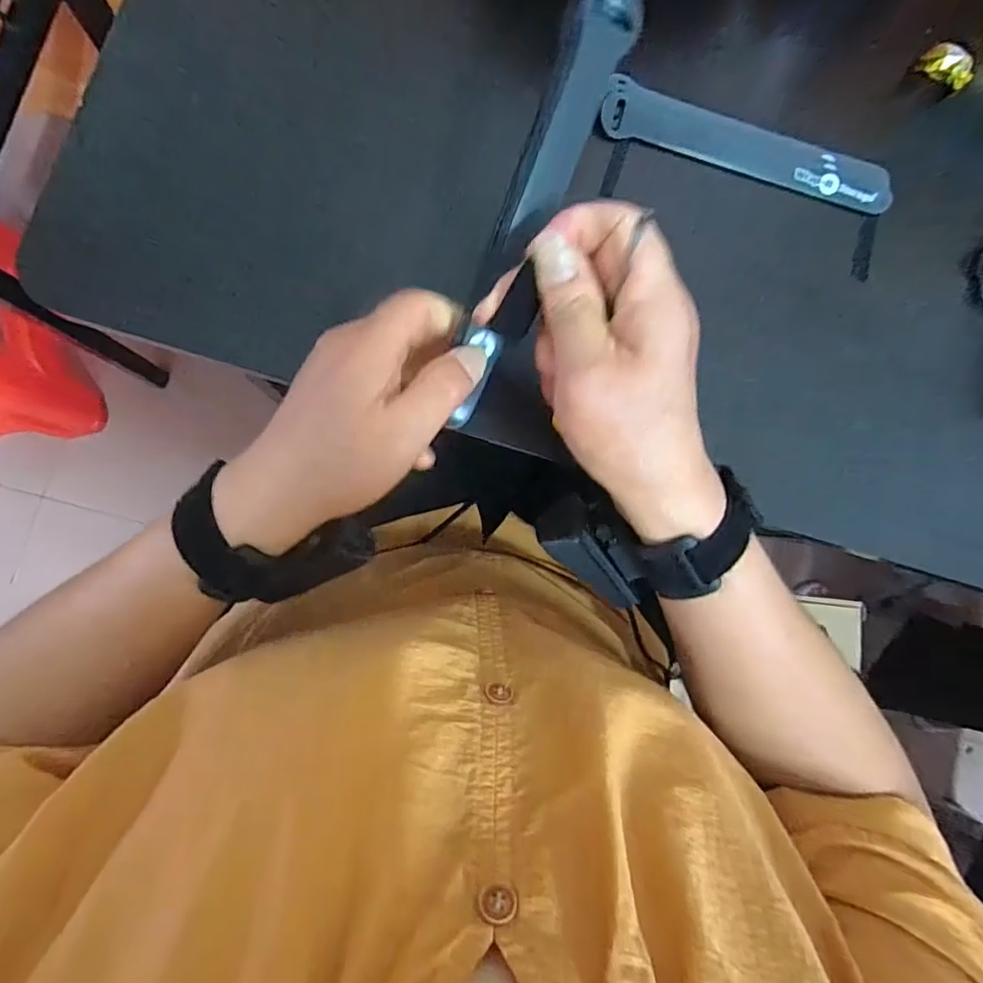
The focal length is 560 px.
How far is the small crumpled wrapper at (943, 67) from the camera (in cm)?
38.6
